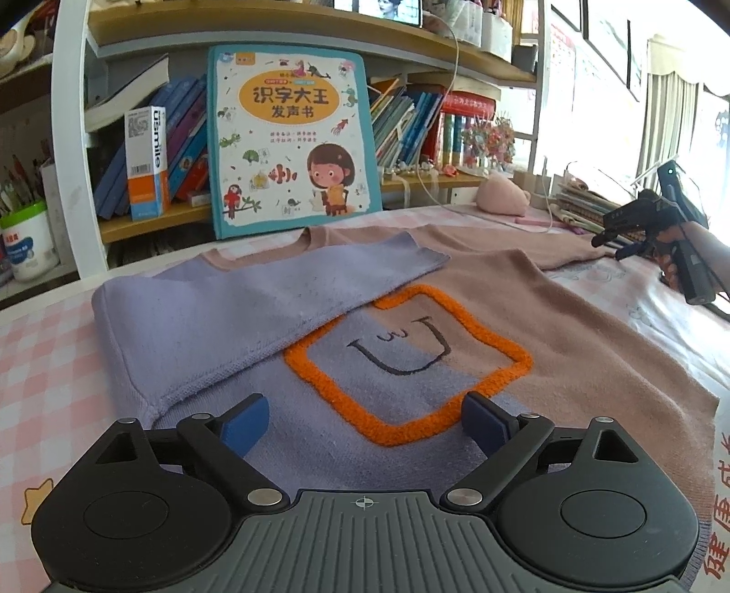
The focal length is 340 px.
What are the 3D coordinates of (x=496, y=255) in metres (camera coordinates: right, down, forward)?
(0.136, -0.062, 0.336)

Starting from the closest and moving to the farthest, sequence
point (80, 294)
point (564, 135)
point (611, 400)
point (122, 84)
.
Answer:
1. point (611, 400)
2. point (80, 294)
3. point (122, 84)
4. point (564, 135)

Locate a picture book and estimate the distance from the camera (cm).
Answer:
(292, 137), 41.5 cm

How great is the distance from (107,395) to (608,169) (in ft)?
7.630

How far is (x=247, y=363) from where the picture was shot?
0.194 meters

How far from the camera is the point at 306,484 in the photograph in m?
0.133

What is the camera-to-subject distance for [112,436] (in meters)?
0.072

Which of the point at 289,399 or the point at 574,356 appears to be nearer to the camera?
the point at 289,399

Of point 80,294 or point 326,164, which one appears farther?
point 326,164

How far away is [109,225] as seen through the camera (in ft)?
1.137

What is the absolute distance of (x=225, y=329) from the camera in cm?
22.6

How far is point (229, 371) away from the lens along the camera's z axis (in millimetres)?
186

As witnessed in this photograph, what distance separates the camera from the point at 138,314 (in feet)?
0.682

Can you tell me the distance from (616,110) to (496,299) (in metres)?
2.205

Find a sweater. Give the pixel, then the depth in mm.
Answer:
[570, 347], 224 mm

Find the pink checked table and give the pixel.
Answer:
(41, 347)

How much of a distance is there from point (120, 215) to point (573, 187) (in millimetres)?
806

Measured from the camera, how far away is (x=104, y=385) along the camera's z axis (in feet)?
0.581

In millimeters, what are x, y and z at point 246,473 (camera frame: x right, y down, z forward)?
(-27, 35, 67)

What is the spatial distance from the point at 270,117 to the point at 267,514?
18.50 inches
